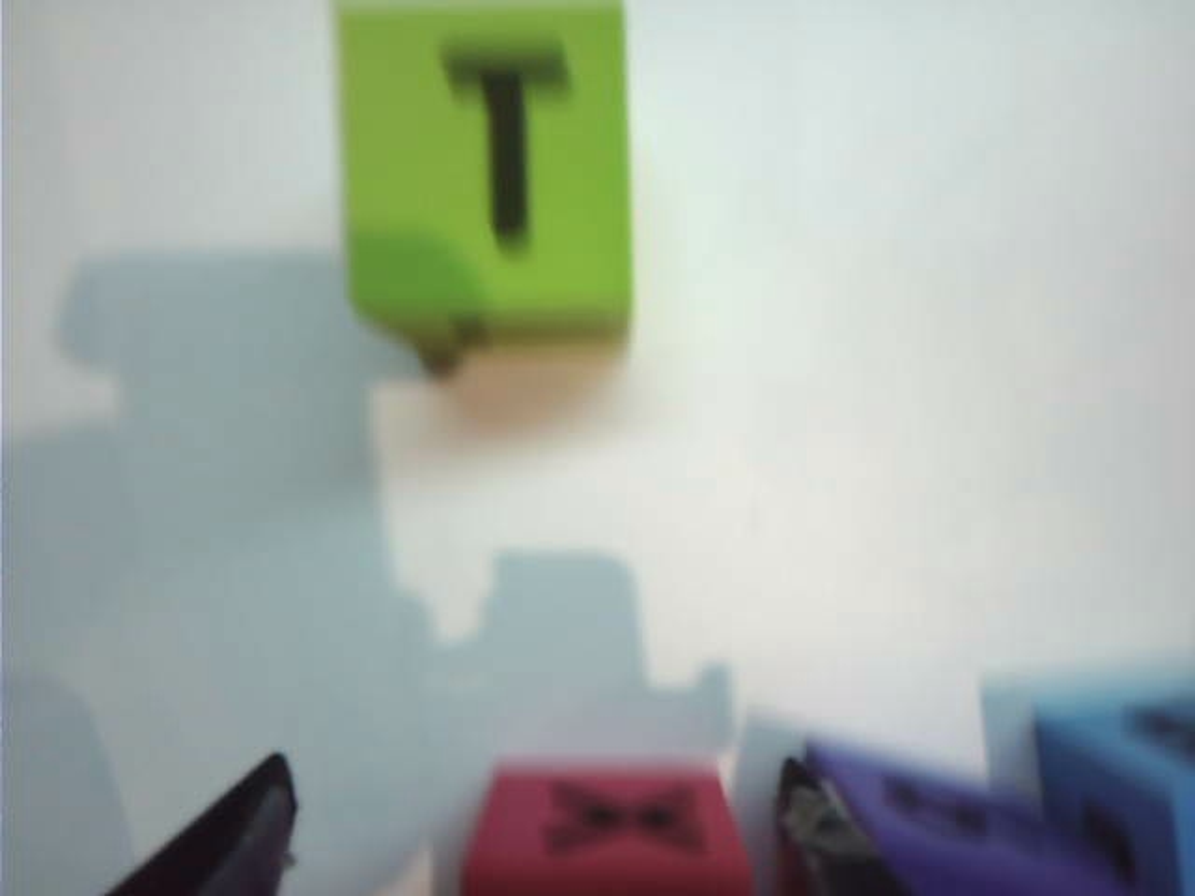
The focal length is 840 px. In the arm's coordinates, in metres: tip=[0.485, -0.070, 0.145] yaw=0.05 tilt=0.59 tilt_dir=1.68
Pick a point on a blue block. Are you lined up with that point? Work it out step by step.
Blue block: at (1113, 756)
Going straight down, the gripper lands at: (586, 651)
Error right in the picture ≈ 0.104 m
Error up in the picture ≈ -0.013 m
Picture right, in the arm's axes = (cos(yaw), sin(yaw)) = (cos(0.05), sin(0.05)) = (0.999, 0.050)
Picture up, in the arm's axes = (-sin(yaw), cos(yaw)) = (-0.050, 0.999)
Move = error right · picture right + error up · picture up = 0.104 · (0.999, 0.050) + (-0.013) · (-0.050, 0.999) = (0.105, -0.008) m
Goal = tip + move = (0.485, -0.070) + (0.105, -0.008) = (0.590, -0.078) m
Length of the move = √(0.105² + (-0.008)²) = 0.105 m
Lined up (within 0.02 m)? 0.105 ≥ 0.02, so no
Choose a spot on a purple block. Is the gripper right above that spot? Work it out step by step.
Purple block: at (953, 839)
Going straight down, the gripper lands at: (586, 651)
Error right in the picture ≈ 0.070 m
Error up in the picture ≈ -0.027 m
Picture right, in the arm's axes = (cos(yaw), sin(yaw)) = (cos(0.05), sin(0.05)) = (0.999, 0.050)
Picture up, in the arm's axes = (-sin(yaw), cos(yaw)) = (-0.050, 0.999)
Move = error right · picture right + error up · picture up = 0.070 · (0.999, 0.050) + (-0.027) · (-0.050, 0.999) = (0.071, -0.023) m
Goal = tip + move = (0.485, -0.070) + (0.071, -0.023) = (0.556, -0.093) m
Length of the move = √(0.071² + (-0.023)²) = 0.075 m
Lined up (within 0.02 m)? 0.075 ≥ 0.02, so no
